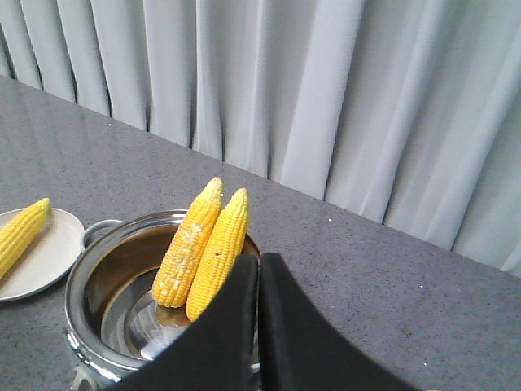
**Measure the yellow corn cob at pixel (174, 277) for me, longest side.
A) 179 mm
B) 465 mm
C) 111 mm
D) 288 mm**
A)

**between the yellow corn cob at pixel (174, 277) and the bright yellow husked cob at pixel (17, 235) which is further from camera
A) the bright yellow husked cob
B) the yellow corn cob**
A)

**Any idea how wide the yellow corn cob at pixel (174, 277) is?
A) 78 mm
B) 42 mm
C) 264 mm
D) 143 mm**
B)

